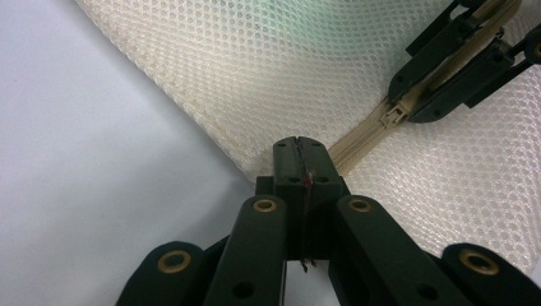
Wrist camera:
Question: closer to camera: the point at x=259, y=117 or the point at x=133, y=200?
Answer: The point at x=133, y=200.

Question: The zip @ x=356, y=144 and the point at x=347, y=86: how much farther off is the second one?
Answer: ~2.7 centimeters.

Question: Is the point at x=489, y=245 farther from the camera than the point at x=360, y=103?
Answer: No.

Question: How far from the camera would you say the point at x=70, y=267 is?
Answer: ~9.2 centimeters.

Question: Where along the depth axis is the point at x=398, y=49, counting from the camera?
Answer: ~14.3 centimeters.

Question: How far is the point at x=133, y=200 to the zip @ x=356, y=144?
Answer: ~8.9 centimeters.

